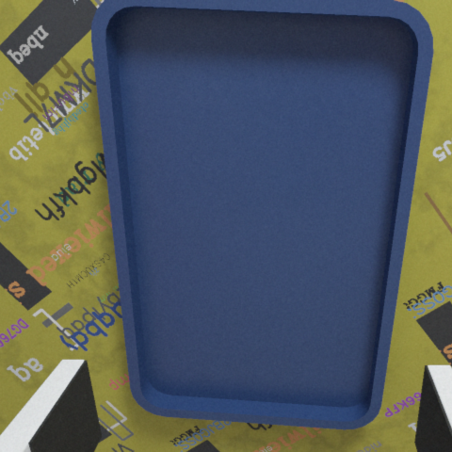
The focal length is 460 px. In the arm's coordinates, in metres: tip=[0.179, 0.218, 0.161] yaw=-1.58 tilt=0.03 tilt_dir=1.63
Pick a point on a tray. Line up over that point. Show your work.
Tray: at (260, 199)
Spot straight below the gripper: (285, 222)
Offset right in the image ≈ -0.011 m
Offset up in the image ≈ 0.012 m
Image right, in the arm's axes = (cos(yaw), sin(yaw)) = (cos(-1.58), sin(-1.58)) = (-0.009, -1.000)
Image up, in the arm's axes = (-sin(yaw), cos(yaw)) = (1.000, -0.009)
Move = offset right · image right + offset up · image up = -0.011 · (-0.009, -1.000) + 0.012 · (1.000, -0.009) = (0.012, 0.011) m
Goal = tip + move = (0.179, 0.218) + (0.012, 0.011) = (0.191, 0.229) m
Distance to move = √(0.012² + 0.011²) = 0.016 m
Lined up to begin with (within 0.02 m)? 0.016 < 0.02, so yes
